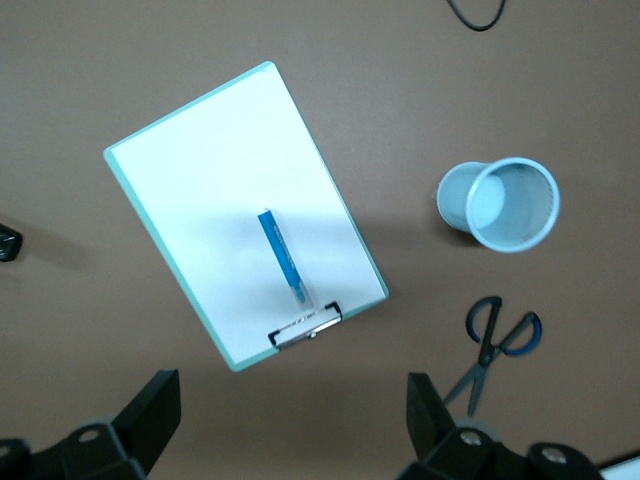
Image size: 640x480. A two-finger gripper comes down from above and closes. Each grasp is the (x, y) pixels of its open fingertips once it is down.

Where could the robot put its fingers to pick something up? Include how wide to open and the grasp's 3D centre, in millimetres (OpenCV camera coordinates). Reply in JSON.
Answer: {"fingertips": [[270, 262], [298, 250]], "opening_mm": 37, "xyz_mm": [-45, 18, 464]}

